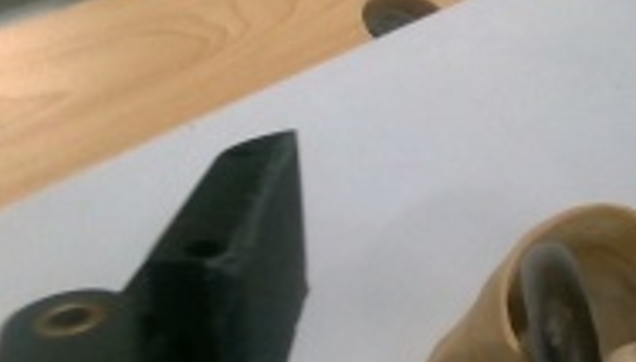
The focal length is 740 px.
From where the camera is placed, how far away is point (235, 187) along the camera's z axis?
0.320ft

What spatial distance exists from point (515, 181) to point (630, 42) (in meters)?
0.14

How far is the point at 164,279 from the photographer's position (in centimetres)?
8.2

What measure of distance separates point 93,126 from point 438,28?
16.9cm

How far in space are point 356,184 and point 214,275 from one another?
231 millimetres

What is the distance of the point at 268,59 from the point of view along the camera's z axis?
0.37m

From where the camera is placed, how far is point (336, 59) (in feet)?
1.15

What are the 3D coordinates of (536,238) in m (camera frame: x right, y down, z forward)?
(0.064, 0.017, 0.207)

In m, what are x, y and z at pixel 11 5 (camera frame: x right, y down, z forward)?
(-0.446, -0.256, 1.214)

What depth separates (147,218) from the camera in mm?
286

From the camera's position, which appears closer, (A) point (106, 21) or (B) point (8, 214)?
(B) point (8, 214)

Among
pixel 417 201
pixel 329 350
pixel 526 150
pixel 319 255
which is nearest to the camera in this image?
pixel 329 350

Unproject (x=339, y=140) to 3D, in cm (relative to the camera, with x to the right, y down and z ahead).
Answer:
(1.1, -1.7, 32.2)

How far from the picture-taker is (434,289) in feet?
0.93

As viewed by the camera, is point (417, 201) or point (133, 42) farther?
point (133, 42)

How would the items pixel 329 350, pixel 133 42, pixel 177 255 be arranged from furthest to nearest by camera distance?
1. pixel 133 42
2. pixel 329 350
3. pixel 177 255

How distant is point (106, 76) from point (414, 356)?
188 millimetres

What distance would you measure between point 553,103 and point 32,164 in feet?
0.77

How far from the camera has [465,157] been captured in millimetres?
327

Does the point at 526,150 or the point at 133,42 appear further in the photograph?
the point at 133,42

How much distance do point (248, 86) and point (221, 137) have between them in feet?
0.17

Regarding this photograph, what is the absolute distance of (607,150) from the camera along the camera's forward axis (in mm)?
343

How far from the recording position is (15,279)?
10.42 inches
